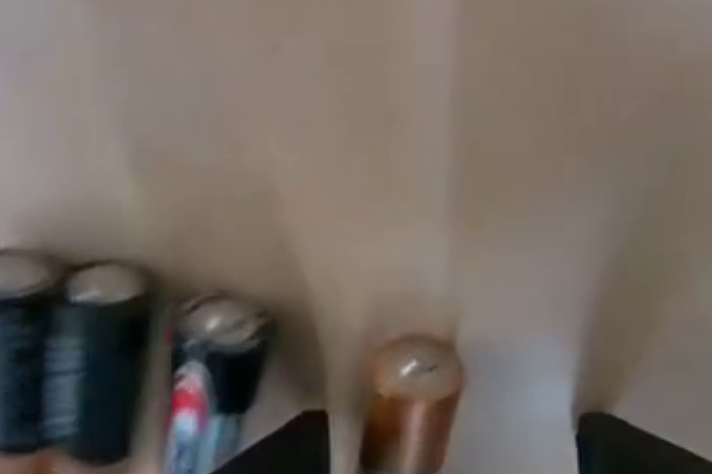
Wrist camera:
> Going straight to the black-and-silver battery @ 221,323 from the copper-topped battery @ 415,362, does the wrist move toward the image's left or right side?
left
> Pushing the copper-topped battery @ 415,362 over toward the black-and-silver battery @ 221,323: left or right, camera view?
left
